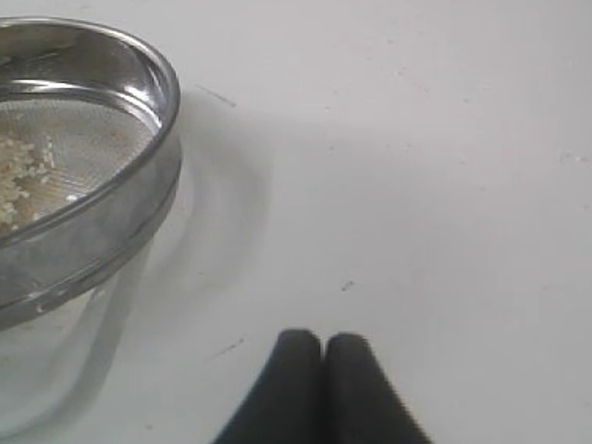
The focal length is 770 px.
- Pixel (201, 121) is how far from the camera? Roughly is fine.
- It's 477 millimeters away.
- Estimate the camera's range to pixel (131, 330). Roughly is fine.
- The camera is 345 millimeters from pixel (131, 330).
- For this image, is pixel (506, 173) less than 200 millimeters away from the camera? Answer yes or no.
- No.
